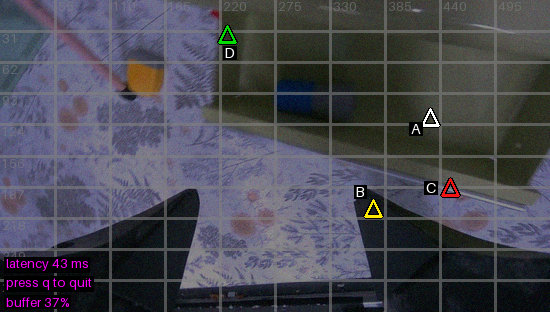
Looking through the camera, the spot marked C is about 7.7 in away.
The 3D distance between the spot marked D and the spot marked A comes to 7.0 in.
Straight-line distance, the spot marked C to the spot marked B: 4.3 in.
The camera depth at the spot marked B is 4.7 in.
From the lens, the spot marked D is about 8.4 in away.
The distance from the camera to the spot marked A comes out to 9.2 in.
